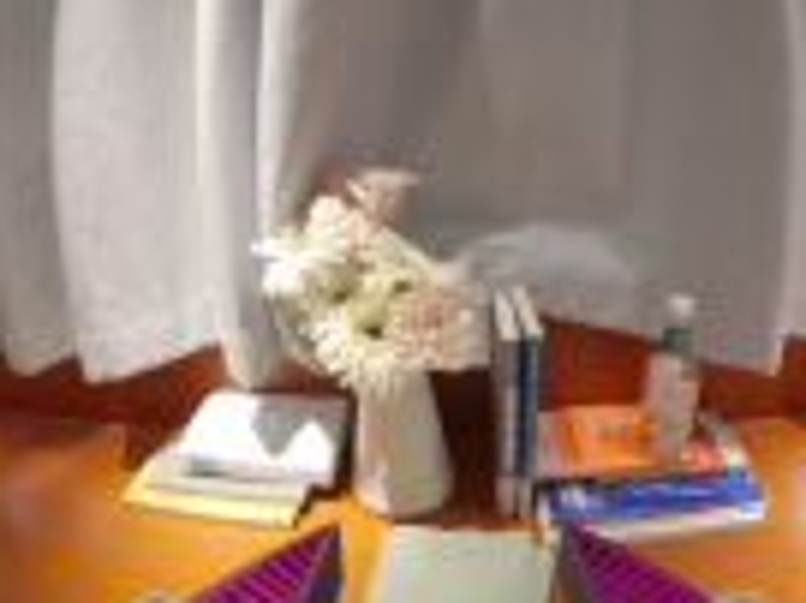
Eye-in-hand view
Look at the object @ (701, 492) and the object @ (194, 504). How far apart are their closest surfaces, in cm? around 29.6 cm
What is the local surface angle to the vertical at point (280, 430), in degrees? around 82°
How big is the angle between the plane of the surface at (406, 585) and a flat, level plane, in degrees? around 2°
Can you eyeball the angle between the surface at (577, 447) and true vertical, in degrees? around 88°
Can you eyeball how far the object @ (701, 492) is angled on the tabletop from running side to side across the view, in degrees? around 8°
